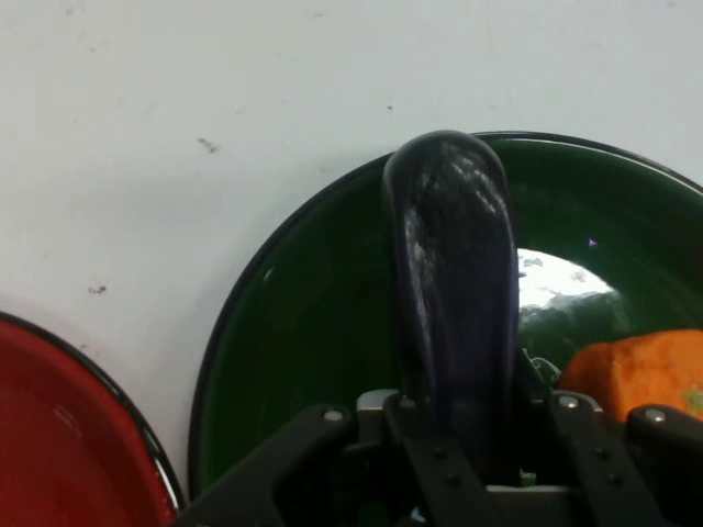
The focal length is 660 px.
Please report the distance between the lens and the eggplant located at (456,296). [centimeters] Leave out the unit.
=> 15.5
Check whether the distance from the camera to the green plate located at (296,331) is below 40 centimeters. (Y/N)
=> Y.
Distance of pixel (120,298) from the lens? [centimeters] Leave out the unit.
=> 28.0
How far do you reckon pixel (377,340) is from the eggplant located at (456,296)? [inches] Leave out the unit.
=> 4.2
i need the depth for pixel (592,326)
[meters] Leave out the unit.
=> 0.259
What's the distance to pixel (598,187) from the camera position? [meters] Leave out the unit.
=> 0.259
